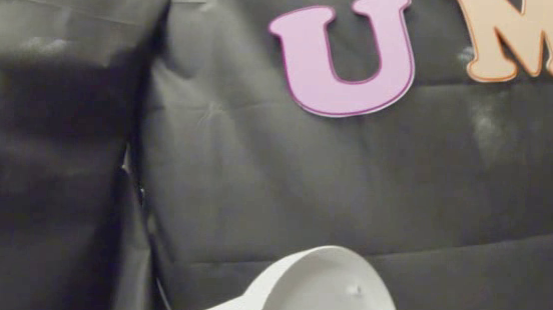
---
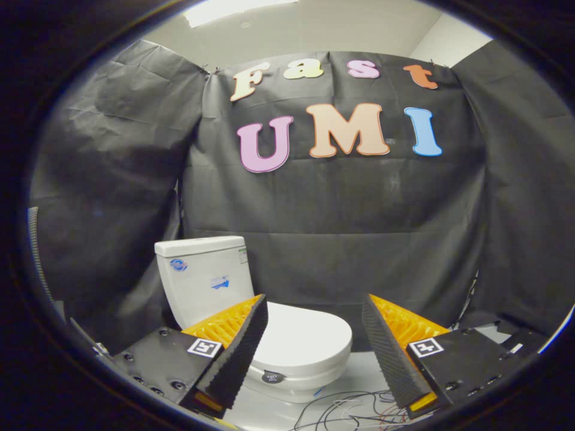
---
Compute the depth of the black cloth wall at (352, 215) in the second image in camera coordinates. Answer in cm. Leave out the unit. 78.0
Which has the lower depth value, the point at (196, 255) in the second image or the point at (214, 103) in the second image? point at (196, 255) in the second image
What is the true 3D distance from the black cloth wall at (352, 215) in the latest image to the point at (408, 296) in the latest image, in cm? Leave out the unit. 50.4
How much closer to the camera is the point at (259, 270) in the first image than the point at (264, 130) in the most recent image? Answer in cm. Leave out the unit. 22.7
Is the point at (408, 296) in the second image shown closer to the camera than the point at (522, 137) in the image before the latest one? No.
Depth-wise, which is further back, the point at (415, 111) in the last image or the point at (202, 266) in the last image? point at (415, 111) in the last image
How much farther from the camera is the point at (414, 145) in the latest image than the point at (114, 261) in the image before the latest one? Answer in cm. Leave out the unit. 11.0
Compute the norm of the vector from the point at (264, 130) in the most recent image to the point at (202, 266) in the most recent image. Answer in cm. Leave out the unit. 74.4
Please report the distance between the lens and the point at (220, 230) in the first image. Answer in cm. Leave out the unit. 68.5
